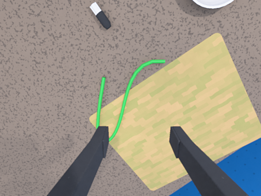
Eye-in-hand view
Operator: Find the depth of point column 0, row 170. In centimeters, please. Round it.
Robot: 36 cm.
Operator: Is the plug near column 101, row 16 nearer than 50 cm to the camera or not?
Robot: Yes.
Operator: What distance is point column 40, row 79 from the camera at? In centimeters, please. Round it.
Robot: 29 cm.
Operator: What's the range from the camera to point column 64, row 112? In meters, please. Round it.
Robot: 0.31 m.
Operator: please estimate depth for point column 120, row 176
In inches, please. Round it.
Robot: 15 in.
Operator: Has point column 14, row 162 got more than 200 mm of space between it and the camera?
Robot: Yes.
